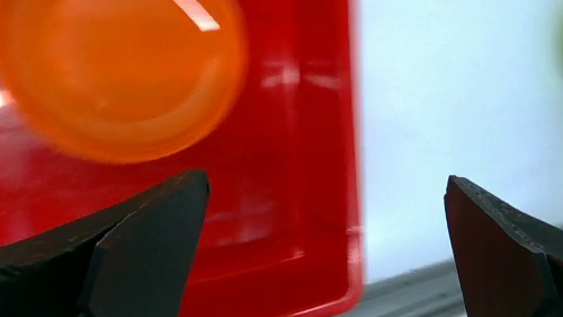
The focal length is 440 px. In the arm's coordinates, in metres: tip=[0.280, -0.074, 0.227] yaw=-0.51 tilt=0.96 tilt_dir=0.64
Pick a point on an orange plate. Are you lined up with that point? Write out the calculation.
Orange plate: at (117, 46)
Spot straight below the gripper: (194, 146)
Gap right in the picture ≈ -0.053 m
Gap up in the picture ≈ 0.066 m
Picture right, in the arm's axes = (cos(yaw), sin(yaw)) = (cos(-0.51), sin(-0.51)) = (0.873, -0.488)
Picture up, in the arm's axes = (-sin(yaw), cos(yaw)) = (0.488, 0.873)
Move = gap right × picture right + gap up × picture up = -0.053 × (0.873, -0.488) + 0.066 × (0.488, 0.873) = (-0.014, 0.083) m
Goal = tip + move = (0.280, -0.074) + (-0.014, 0.083) = (0.266, 0.009) m
Length of the move = √((-0.014)² + 0.083²) = 0.084 m
Lined up (within 0.02 m)? 0.084 ≥ 0.02, so no
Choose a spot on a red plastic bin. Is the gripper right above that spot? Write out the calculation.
Red plastic bin: at (277, 266)
Spot straight below the gripper: (194, 146)
Gap right in the picture ≈ 0.067 m
Gap up in the picture ≈ -0.103 m
Picture right, in the arm's axes = (cos(yaw), sin(yaw)) = (cos(-0.51), sin(-0.51)) = (0.873, -0.488)
Picture up, in the arm's axes = (-sin(yaw), cos(yaw)) = (0.488, 0.873)
Move = gap right × picture right + gap up × picture up = 0.067 × (0.873, -0.488) + (-0.103) × (0.488, 0.873) = (0.008, -0.123) m
Goal = tip + move = (0.280, -0.074) + (0.008, -0.123) = (0.288, -0.197) m
Length of the move = √(0.008² + (-0.123)²) = 0.123 m
Lined up (within 0.02 m)? 0.123 ≥ 0.02, so no
